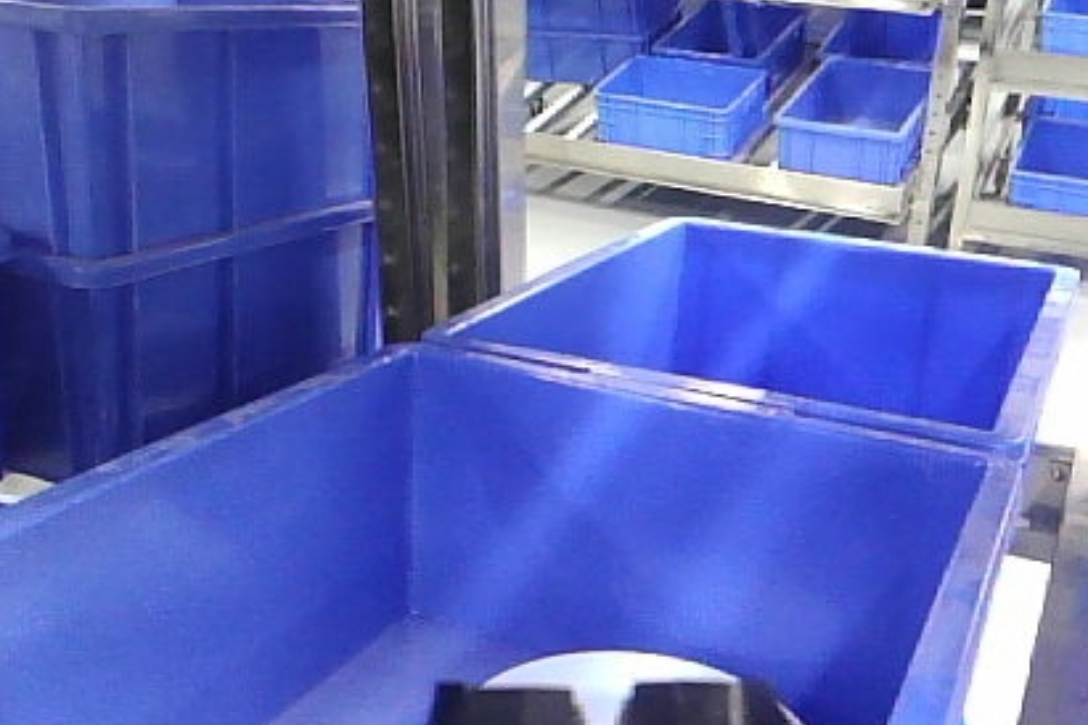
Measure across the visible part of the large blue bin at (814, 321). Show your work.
Physical span ≈ 33.4 cm
Endpoints: (550, 275), (1056, 364)
Span in pixels = √((1056 − 550)² + (364 − 275)²) = 514 px
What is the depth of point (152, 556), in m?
0.560
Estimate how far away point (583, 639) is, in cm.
73.2
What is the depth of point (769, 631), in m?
0.680
